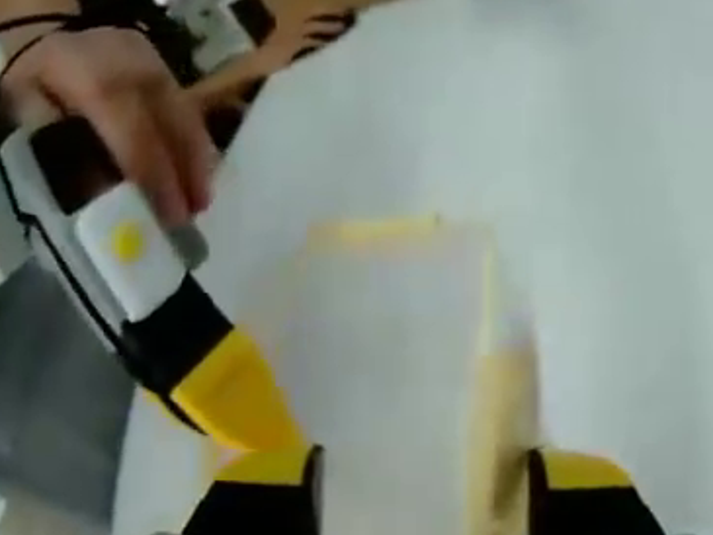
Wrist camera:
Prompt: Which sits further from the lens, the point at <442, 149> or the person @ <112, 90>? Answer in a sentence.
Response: My answer is the point at <442, 149>.

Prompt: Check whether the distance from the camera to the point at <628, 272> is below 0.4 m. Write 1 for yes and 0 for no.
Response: 1

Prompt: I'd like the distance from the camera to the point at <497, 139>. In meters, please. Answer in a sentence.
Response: It's 0.261 m away.

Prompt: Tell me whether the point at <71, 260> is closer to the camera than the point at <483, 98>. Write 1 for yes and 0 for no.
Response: 1

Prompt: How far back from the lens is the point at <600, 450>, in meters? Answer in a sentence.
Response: I'd estimate 0.139 m.

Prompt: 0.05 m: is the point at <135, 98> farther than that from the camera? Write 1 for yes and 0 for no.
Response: 1

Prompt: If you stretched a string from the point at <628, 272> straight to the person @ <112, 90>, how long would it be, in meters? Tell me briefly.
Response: Looks like 0.231 m.

